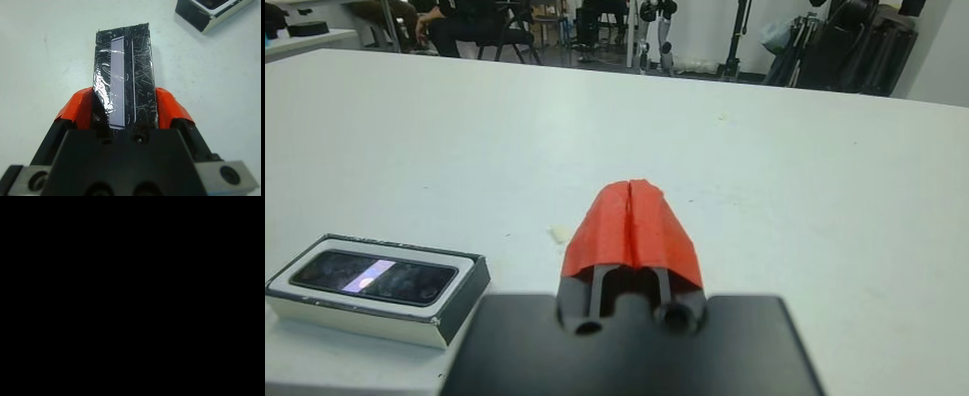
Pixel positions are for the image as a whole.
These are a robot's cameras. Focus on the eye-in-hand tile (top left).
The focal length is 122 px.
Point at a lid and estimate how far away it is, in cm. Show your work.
Pixel: (123, 77)
Edges: (94, 79), (153, 75)
Span in the image = sqrt((153 - 94)^2 + (79 - 75)^2) = 59 px
Real span: about 5.6 cm
Distance = focal length * real span / span in the image = 122 * 5.6 / 59 = 11.6 cm
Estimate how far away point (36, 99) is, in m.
0.145
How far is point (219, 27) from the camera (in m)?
0.140
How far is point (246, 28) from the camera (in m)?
0.135
